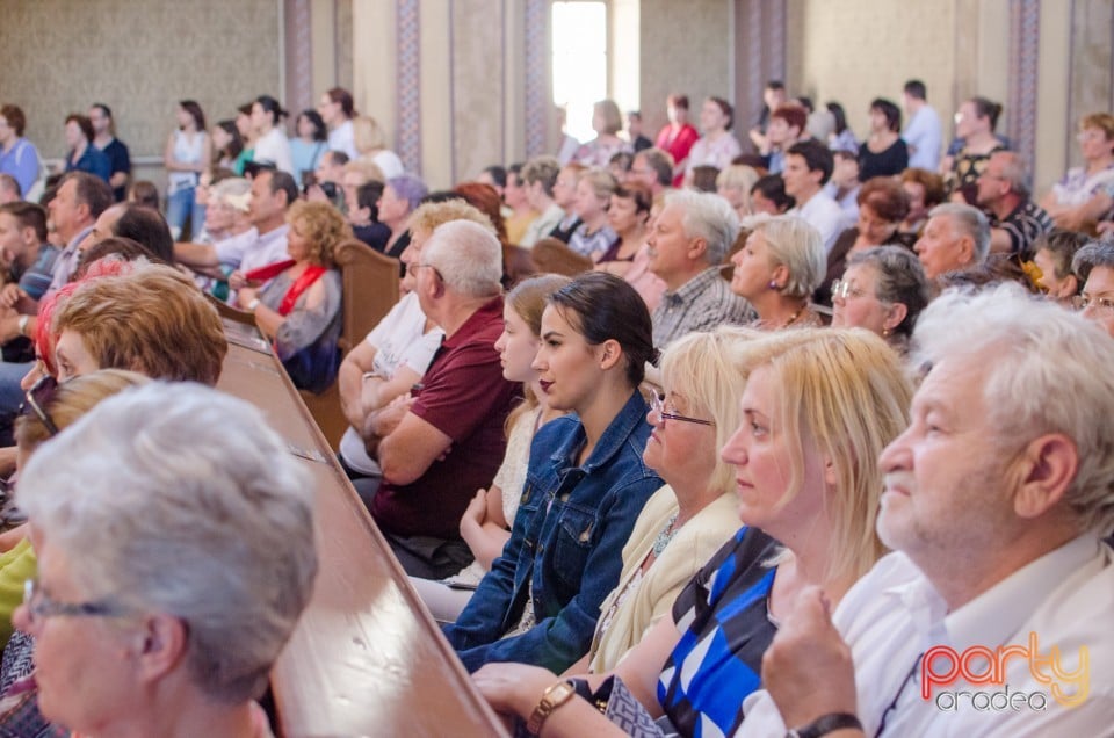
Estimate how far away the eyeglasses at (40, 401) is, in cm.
202.9
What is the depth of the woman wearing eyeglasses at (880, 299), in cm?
412.1
